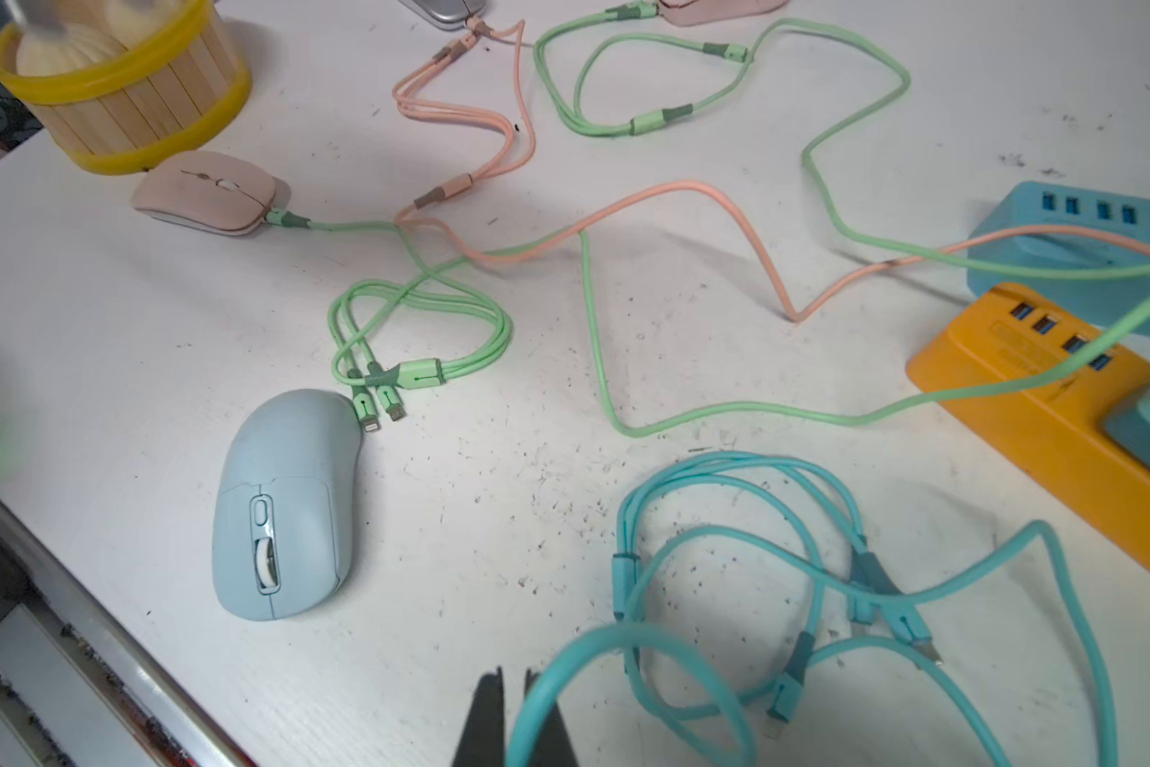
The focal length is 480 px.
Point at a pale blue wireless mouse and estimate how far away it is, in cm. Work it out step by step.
Pixel: (284, 506)
Endpoints: (277, 619), (294, 390)
Apparent size = sqrt((294 - 277)^2 + (619 - 390)^2) = 230 px
Physical size: about 10.1 cm
Depth = focal length * physical size / apparent size = 480 * 10.1 / 230 = 21.1 cm
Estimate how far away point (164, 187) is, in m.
0.335
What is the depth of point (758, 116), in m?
0.331
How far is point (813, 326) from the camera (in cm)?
25.5
